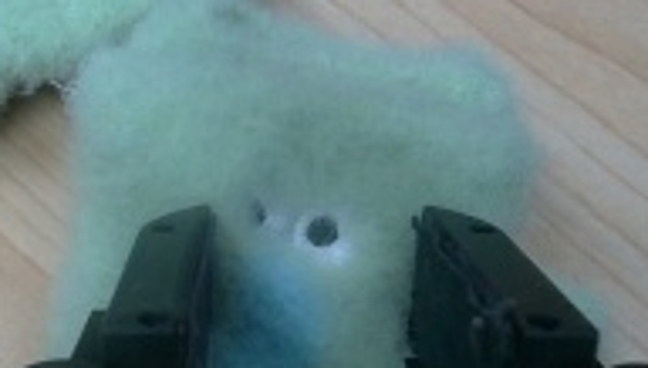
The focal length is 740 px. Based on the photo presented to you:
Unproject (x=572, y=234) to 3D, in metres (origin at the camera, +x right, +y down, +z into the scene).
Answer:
(0.042, 0.009, 0.130)

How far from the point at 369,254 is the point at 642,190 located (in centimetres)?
6.6

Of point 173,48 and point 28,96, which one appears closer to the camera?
point 173,48

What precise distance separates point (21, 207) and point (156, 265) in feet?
0.197

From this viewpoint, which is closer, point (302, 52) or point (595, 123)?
point (302, 52)

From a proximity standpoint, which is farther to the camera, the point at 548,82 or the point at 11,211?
the point at 548,82

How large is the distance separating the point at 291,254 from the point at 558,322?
0.112ft

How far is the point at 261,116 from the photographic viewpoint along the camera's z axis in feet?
0.312

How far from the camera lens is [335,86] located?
0.100 meters

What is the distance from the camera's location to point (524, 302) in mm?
72

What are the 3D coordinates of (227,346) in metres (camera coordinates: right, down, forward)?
(-0.012, 0.020, 0.088)

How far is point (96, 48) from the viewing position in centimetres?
12.3

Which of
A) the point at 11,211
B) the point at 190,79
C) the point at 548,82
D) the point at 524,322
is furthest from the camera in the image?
the point at 548,82

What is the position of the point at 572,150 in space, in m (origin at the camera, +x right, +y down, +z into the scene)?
(0.044, -0.006, 0.138)

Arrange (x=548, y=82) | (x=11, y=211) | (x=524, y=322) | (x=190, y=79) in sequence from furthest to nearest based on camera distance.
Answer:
(x=548, y=82), (x=11, y=211), (x=190, y=79), (x=524, y=322)

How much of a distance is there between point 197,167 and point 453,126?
0.110 ft

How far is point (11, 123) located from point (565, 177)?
10.1 cm

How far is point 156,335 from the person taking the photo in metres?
0.064

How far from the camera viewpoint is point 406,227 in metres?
0.095

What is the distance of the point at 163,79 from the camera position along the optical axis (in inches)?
3.81

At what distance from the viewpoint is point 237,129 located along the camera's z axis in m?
0.094

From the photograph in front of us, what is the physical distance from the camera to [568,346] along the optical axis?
0.223 feet

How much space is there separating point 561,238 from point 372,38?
5.2 cm
